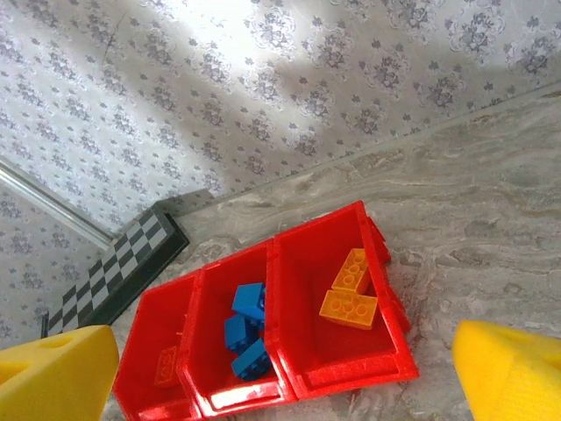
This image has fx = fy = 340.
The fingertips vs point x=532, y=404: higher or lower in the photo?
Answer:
Higher
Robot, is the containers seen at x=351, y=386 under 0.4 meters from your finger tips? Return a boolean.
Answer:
True
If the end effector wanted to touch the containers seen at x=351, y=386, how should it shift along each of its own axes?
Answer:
Right 0.064 meters, down 0.210 meters and forward 0.146 meters
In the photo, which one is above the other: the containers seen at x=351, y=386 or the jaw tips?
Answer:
The jaw tips
